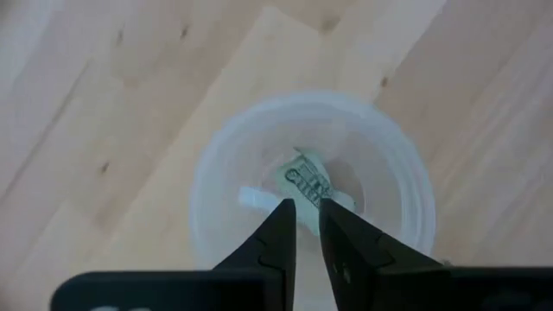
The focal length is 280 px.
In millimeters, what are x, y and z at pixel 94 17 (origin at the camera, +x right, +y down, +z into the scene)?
(-134, -102, 201)

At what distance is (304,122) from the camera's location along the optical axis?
16.8 cm

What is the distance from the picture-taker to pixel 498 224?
0.491 feet

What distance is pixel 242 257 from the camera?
0.205 ft

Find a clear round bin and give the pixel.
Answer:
(216, 164)

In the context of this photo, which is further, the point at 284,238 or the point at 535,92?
the point at 535,92

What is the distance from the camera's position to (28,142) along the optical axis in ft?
0.670

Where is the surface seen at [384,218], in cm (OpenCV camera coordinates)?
(6.1, 3.5, 16.0)

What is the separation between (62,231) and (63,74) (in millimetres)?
114

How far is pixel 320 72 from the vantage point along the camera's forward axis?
0.171 metres

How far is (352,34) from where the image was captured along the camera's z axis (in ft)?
0.555

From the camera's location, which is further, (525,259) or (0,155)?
(0,155)

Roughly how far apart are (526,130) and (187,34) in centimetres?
21.1

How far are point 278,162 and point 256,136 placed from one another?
2.1 cm

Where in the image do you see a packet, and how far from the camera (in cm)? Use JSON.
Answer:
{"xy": [308, 180], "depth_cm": 16.3}

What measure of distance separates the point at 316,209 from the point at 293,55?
0.313ft

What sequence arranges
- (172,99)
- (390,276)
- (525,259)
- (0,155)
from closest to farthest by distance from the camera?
(390,276)
(525,259)
(172,99)
(0,155)

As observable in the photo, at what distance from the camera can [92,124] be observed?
0.643ft

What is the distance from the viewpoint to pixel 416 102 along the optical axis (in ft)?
0.527
